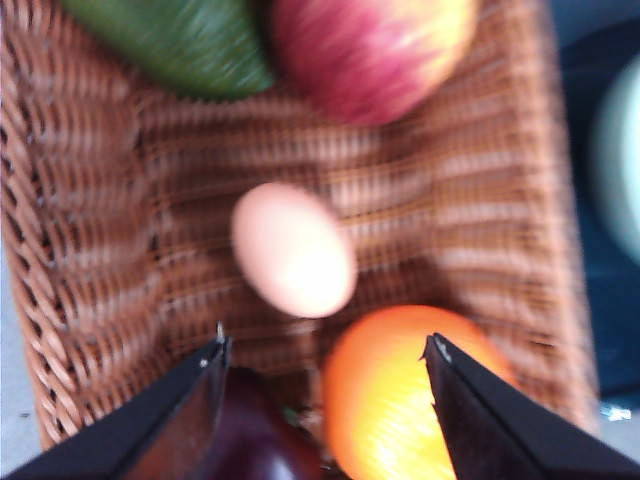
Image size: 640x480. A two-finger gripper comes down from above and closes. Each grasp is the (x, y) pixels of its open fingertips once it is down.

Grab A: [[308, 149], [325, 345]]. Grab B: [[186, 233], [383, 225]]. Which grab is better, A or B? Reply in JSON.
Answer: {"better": "B", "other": "blocked"}

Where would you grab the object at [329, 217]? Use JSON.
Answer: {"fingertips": [[238, 304], [338, 192]]}

